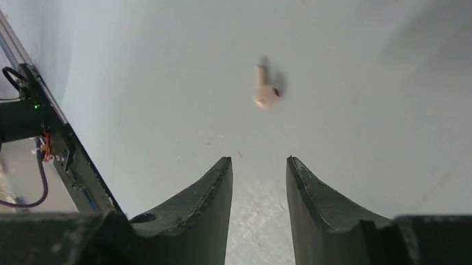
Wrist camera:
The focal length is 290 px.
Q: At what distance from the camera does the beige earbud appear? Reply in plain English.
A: About 216 mm from the camera.
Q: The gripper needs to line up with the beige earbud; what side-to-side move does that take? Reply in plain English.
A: About 5 mm to the right, I think.
